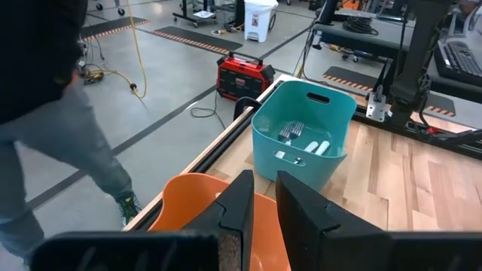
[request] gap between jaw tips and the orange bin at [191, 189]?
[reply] 27.1 cm
